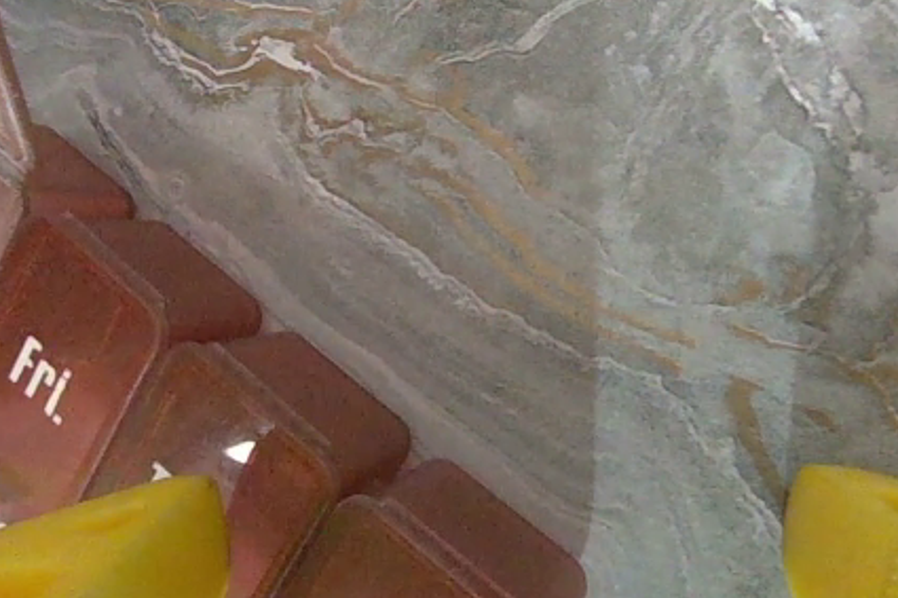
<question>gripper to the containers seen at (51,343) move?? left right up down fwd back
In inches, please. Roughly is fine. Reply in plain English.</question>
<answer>2 inches to the left, 0 inches up and 1 inch forward.</answer>
